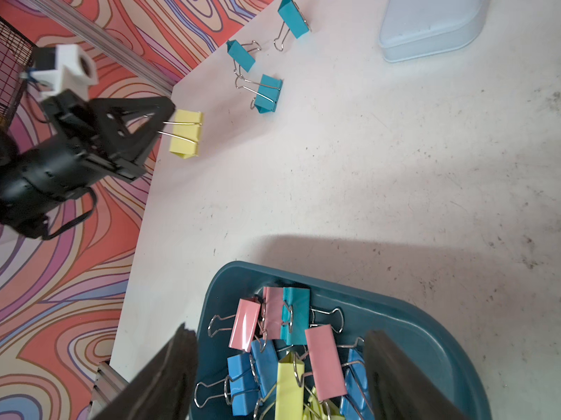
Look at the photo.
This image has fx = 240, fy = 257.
Identify whether the yellow clip at pixel (187, 123) is left or right of the gripper in the image. Reply in plain English.
Answer:
Compared with the jaws, the yellow clip at pixel (187, 123) is off to the left.
Is the pink clip at pixel (327, 371) positioned less than 7 cm from the arm's fingertips?
Answer:
no
my fingertips and the blue clip at pixel (297, 296): how far apart? A rough figure will do. Reply in plain English.
Answer:
The blue clip at pixel (297, 296) sits 16 cm from the gripper's fingertips.
